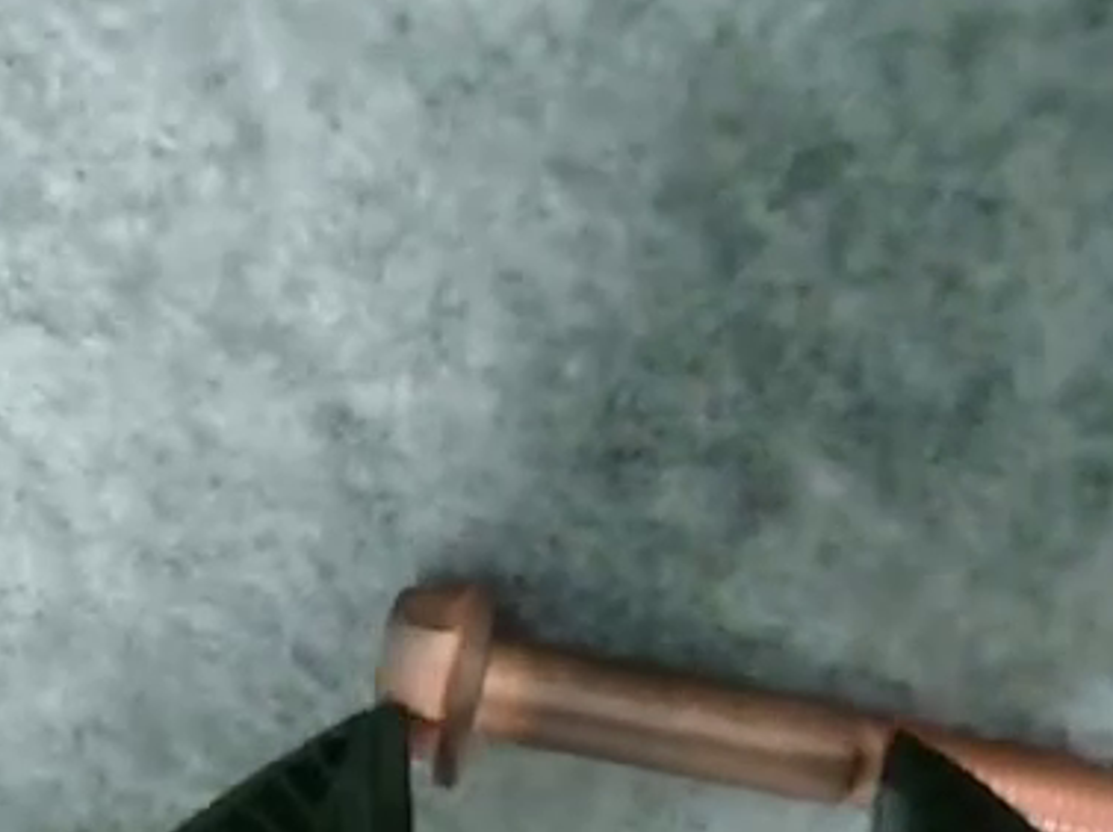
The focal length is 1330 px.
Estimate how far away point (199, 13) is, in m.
0.098
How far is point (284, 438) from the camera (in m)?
0.121
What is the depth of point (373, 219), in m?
0.105
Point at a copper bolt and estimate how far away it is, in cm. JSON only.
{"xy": [470, 685], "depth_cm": 12.1}
